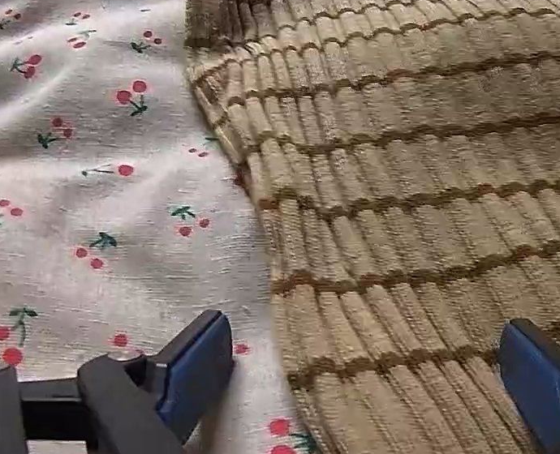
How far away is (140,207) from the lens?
0.20 metres

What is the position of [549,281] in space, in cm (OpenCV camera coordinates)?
(7.9, 1.7, 16.7)

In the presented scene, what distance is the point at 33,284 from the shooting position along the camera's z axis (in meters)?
0.17

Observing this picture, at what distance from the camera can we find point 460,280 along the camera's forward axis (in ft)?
0.56

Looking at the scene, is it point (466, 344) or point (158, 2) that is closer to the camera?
point (466, 344)

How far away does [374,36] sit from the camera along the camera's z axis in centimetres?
23.0

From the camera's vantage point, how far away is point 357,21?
24.0 centimetres

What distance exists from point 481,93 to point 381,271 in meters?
0.09

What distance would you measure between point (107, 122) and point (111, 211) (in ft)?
0.15

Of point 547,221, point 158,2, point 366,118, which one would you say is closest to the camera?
point 547,221

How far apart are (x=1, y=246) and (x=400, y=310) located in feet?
0.40

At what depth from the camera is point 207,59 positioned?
9.72 inches

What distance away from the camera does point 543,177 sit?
19.2 cm

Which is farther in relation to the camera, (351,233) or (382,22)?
(382,22)

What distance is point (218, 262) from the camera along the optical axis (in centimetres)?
18.1

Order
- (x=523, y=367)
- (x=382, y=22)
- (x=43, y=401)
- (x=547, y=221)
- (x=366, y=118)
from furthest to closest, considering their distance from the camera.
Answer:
(x=382, y=22)
(x=366, y=118)
(x=547, y=221)
(x=523, y=367)
(x=43, y=401)

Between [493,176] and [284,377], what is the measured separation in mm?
98

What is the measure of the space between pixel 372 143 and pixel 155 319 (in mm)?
94

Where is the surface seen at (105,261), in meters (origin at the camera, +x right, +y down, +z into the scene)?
(-0.053, 0.011, 0.178)

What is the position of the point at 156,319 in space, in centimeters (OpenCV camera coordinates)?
(-3.5, 2.6, 16.7)

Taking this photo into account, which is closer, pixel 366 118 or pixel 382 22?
pixel 366 118

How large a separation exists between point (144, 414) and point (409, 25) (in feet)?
0.64

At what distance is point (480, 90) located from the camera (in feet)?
0.69
